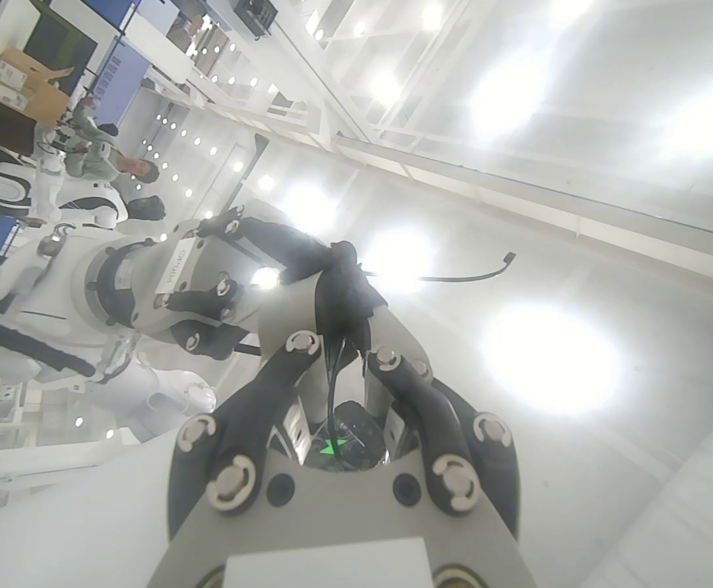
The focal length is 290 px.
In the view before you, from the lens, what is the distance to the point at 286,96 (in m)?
6.013

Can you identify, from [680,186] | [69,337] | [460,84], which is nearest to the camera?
[69,337]

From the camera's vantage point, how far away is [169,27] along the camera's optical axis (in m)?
5.314

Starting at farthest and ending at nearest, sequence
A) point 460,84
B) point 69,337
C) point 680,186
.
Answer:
point 460,84 > point 680,186 > point 69,337

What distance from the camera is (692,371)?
11.486 feet

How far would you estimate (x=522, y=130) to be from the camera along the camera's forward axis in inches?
159.63

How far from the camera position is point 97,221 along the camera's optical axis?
1877mm

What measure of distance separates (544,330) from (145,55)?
8.573m

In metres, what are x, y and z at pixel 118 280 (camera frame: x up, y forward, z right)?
(0.008, 0.174, -0.144)

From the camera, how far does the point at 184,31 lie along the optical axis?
560.8cm

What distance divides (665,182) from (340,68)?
20.027ft

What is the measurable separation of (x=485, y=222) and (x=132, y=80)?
7312 millimetres

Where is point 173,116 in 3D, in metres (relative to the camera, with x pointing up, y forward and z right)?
(4.867, 7.681, -5.002)

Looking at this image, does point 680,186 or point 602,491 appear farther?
point 602,491

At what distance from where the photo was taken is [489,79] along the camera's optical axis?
14.160ft

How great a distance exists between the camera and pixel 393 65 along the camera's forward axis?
5512 millimetres

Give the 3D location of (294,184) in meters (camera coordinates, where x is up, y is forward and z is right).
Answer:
(2.619, 6.795, -1.487)

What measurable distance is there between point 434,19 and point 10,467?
10.502 meters

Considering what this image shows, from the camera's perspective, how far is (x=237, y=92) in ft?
23.308

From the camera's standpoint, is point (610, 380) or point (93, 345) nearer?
point (93, 345)

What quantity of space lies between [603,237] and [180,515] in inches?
197.83

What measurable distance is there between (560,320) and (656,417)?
1.435 meters

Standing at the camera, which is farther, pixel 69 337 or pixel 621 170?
pixel 621 170
